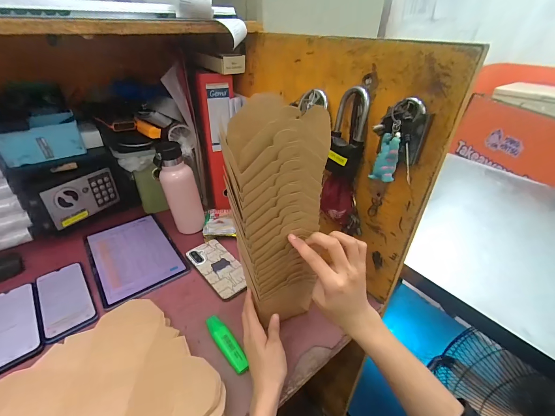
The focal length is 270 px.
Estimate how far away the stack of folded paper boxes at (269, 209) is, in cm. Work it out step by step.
Edge pixels: (284, 100), (260, 322)
Real size across the view ≈ 28.7 cm
Size in pixels = √((284 − 260)² + (322 − 100)²) = 223 px
Depth = focal length × real size / size in pixels = 270 × 28.7 / 223 = 34.7 cm
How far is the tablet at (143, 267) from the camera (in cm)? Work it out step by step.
Edge pixels: (98, 288), (184, 258)
Real size across the view ≈ 20.0 cm
Size in pixels = √((184 − 98)² + (288 − 258)²) = 91 px
Depth = focal length × real size / size in pixels = 270 × 20.0 / 91 = 59.3 cm
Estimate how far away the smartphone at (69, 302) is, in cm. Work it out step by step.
Edge pixels: (51, 272), (71, 333)
Real size across the view ≈ 12.0 cm
Size in pixels = √((71 − 51)² + (333 − 272)²) = 64 px
Depth = focal length × real size / size in pixels = 270 × 12.0 / 64 = 50.6 cm
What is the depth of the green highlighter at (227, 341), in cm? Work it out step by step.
Edge pixels: (209, 317), (245, 371)
Real size across the view ≈ 10.5 cm
Size in pixels = √((245 − 209)² + (371 − 317)²) = 65 px
Depth = focal length × real size / size in pixels = 270 × 10.5 / 65 = 43.6 cm
